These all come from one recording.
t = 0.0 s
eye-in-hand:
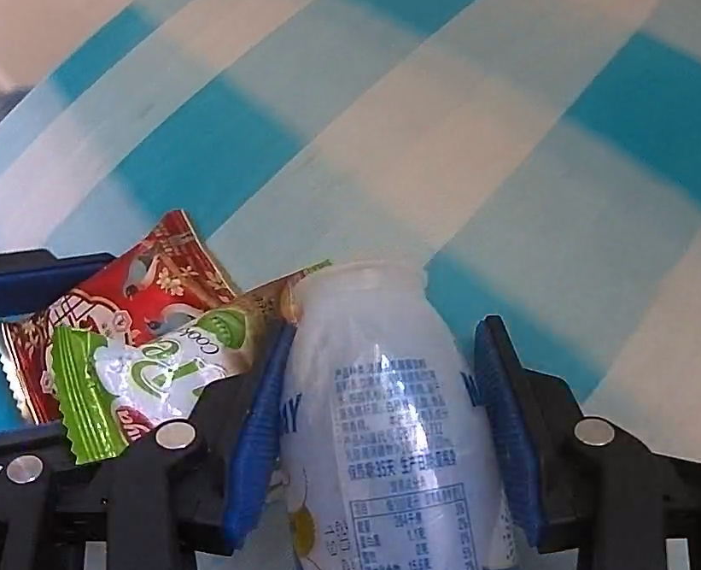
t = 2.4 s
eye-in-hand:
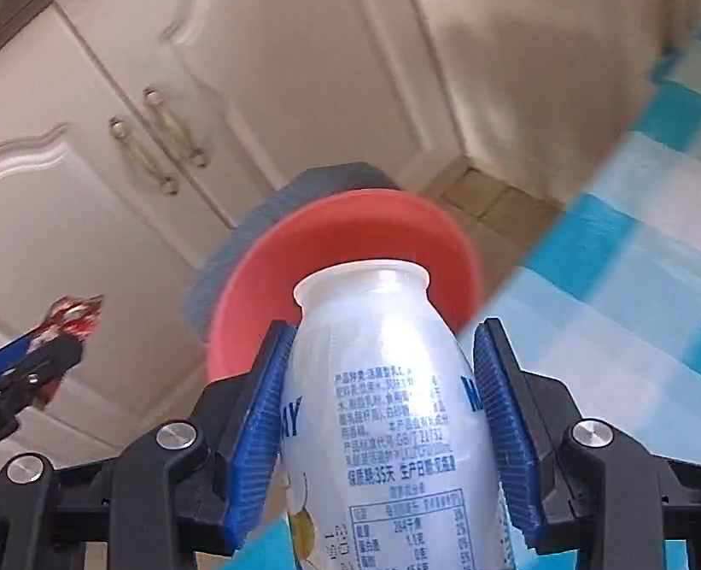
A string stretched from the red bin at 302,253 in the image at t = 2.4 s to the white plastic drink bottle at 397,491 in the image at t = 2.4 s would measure 15.5 inches.
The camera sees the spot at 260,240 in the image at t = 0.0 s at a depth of 6.1 inches.
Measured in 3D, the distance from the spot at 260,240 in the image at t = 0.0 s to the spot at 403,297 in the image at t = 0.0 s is 2.5 inches.
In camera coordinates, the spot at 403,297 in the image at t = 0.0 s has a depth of 4.2 inches.
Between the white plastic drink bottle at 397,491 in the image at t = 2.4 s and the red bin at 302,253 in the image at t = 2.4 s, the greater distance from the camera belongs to the red bin.
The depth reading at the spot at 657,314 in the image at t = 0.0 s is 4.8 inches.
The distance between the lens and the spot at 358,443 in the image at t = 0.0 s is 3.4 inches.
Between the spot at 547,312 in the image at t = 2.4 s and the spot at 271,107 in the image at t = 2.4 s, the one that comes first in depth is the spot at 547,312 in the image at t = 2.4 s.
